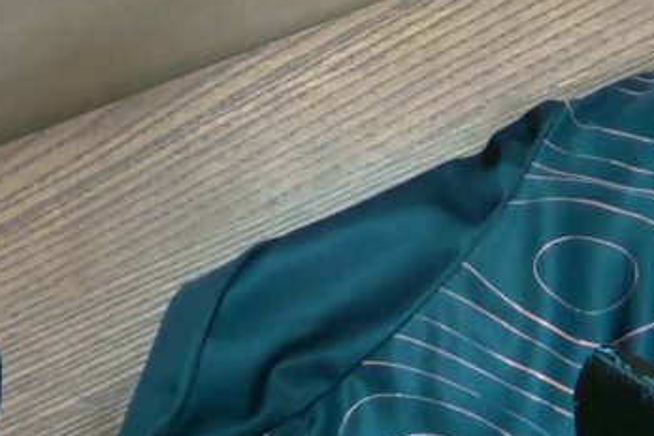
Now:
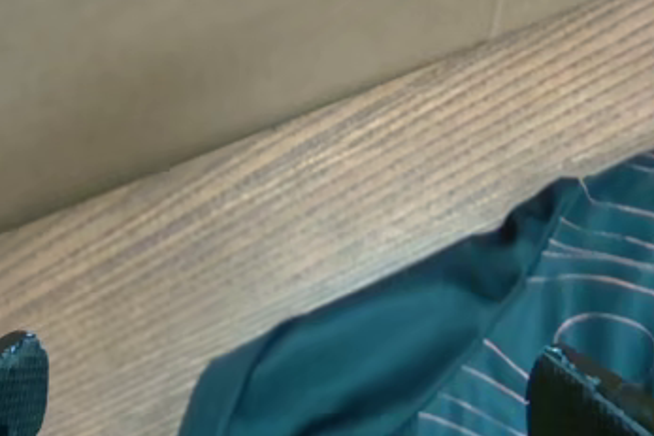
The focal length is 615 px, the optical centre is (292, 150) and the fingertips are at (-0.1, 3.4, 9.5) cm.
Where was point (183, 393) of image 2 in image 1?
[155, 317]
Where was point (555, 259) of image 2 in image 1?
[537, 182]
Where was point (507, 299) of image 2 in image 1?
[488, 222]
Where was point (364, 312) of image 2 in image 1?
[341, 236]
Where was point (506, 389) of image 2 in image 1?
[483, 311]
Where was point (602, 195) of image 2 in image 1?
[587, 118]
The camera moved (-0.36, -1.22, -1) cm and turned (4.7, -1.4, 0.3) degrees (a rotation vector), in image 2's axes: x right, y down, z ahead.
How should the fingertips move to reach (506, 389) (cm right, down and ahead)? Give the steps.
In image 1: (483, 311)
Lens distortion: small, but there's too little parallax to triangulate reliably
Estimated depth: about 21.6 cm
Right of the camera = (x - centre x) * depth / focal length = (506 - 292) * 21.6 / 615 = 7.5 cm
Down from the camera = (y - centre y) * depth / focal length = (389 - 150) * 21.6 / 615 = 8.4 cm
From the fingertips = (right, down, depth) - fingertips = (7.5, 8.4, 21.6) - (-0.1, 3.4, 9.5) = (7.6, 5.0, 12.1) cm
Between the fingers? no
